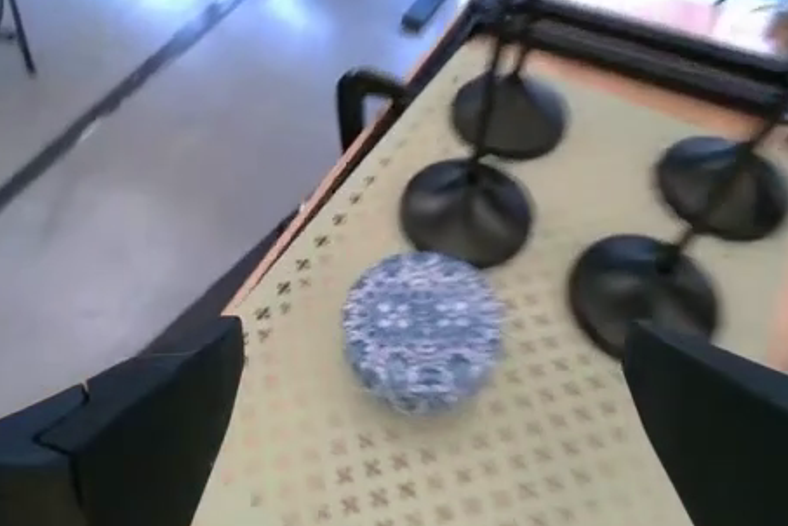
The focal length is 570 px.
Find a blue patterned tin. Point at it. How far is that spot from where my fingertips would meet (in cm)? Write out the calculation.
Where the fingertips would meet: pixel (431, 342), depth ~ 11.0 cm
Blue patterned tin: pixel (421, 330), depth ~ 21.6 cm
Forward = object depth - fingertip depth = 21.6 - 11.0 = 10.6 cm
Right of the fingertips ~ 0.6 cm
Down from the fingertips ~ 1.4 cm
Total distance = sqrt(forward**2 + right**2 + down**2) = sqrt(10.6**2 + 0.6**2 + 1.4**2) = 10.7 cm
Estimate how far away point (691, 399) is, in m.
0.09
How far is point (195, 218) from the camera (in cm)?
154.6
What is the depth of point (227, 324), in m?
0.10
